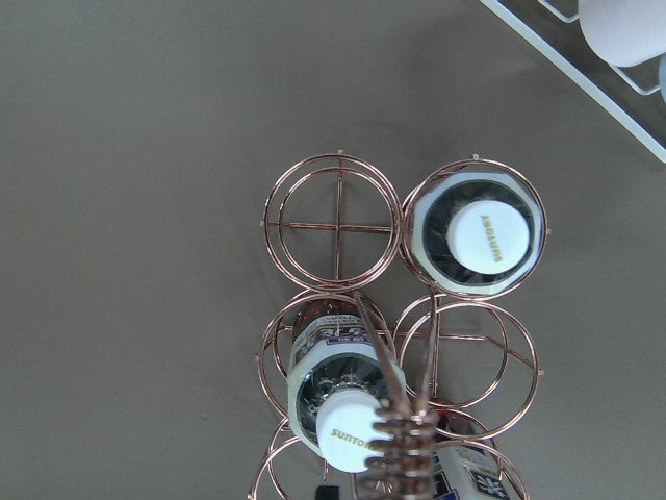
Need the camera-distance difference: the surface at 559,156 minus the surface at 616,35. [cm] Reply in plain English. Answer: The camera's distance to the surface at 559,156 is greater than its distance to the surface at 616,35 by 10.9 centimeters.
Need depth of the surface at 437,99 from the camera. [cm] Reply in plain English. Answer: In camera coordinates, the surface at 437,99 has a depth of 40.8 centimeters.
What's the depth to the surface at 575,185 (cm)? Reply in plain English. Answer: The distance from the camera to the surface at 575,185 is 41.1 centimeters.
